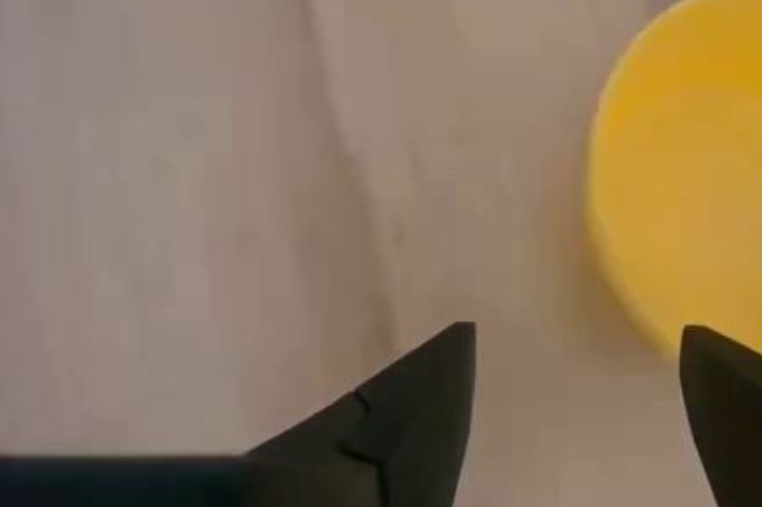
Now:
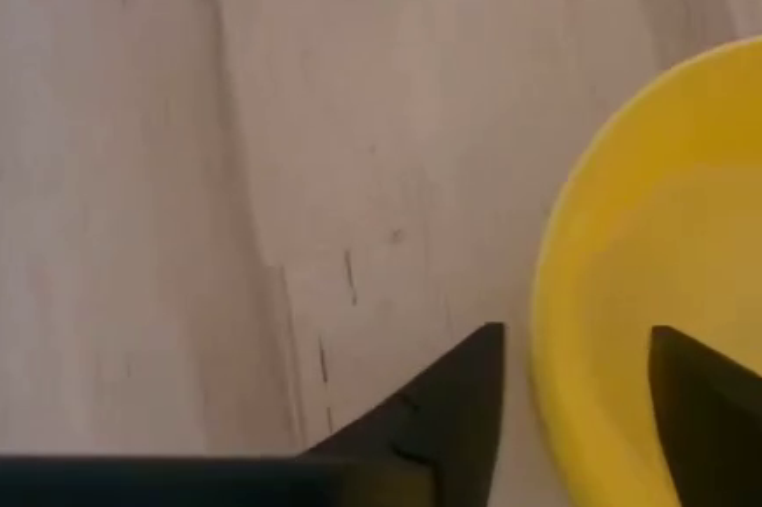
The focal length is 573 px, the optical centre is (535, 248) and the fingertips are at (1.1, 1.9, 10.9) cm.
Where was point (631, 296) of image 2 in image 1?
[639, 198]
